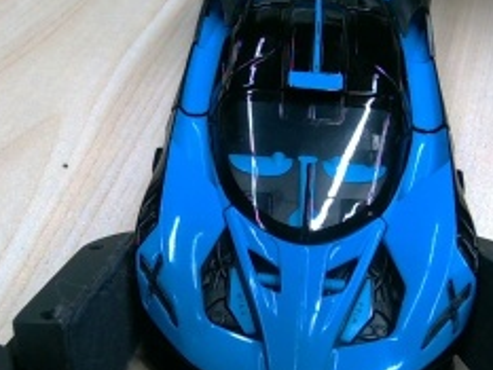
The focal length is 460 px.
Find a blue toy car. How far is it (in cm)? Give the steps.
Pixel: (305, 237)
Edges: (142, 206), (464, 206)
Apparent size = 464 - 142 = 322 px
Physical size ≈ 5.9 cm
Distance from the camera = focal length × physical size / apparent size = 460 × 5.9 / 322 = 8.4 cm
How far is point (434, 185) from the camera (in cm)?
8.6
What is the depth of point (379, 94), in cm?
9.1
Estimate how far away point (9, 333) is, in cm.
10.4
